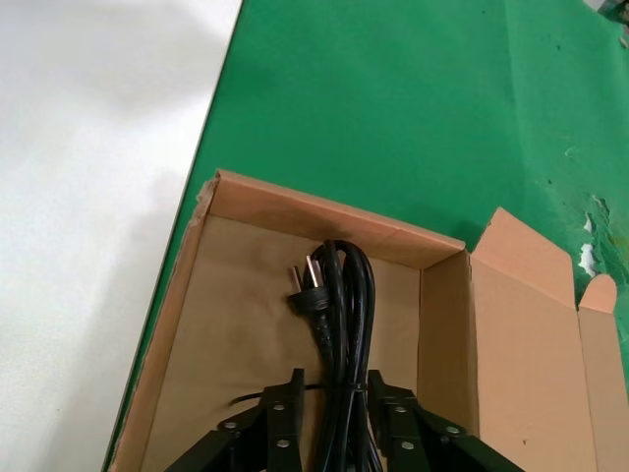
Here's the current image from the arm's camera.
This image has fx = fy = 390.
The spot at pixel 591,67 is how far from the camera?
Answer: That's 51.0 cm.
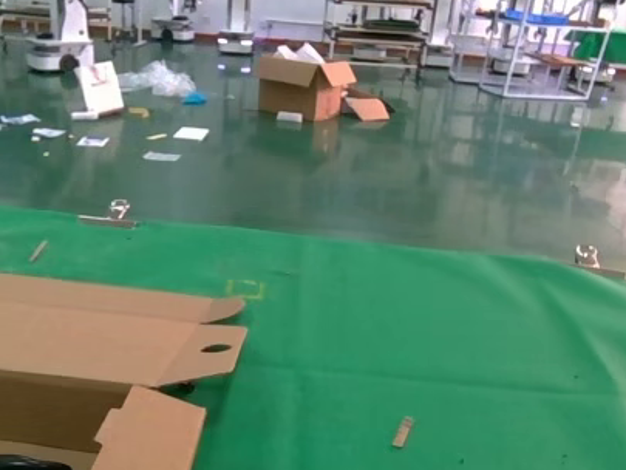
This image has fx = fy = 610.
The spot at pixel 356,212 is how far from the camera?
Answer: That's 283.6 cm.
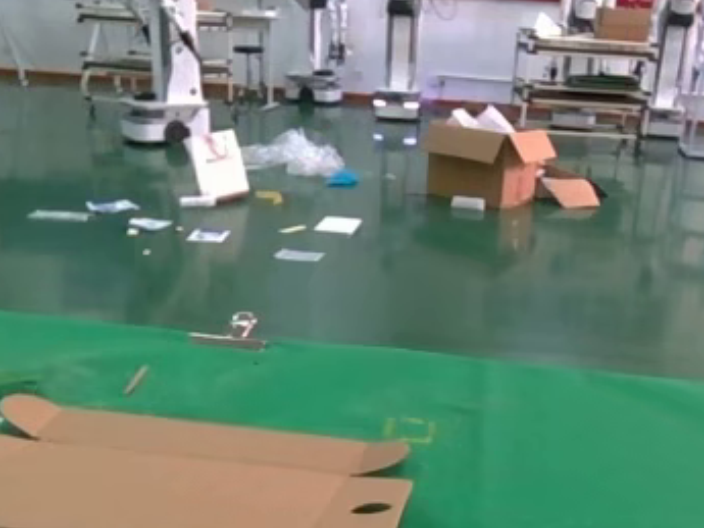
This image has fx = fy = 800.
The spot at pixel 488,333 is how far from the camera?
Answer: That's 270.4 cm.
